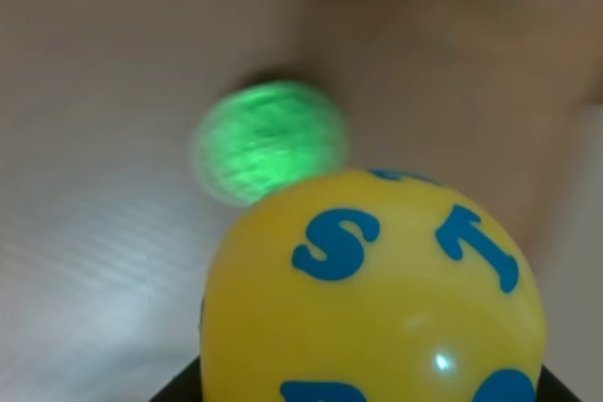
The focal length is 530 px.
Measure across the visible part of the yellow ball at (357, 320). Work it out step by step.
Actual span: about 4.8 cm
Opposite edges: (203, 320), (543, 320)
Span in the image = 543 - 203 = 340 px
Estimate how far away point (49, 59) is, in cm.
22.9
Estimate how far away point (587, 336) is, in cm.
23.5
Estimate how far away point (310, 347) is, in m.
0.063
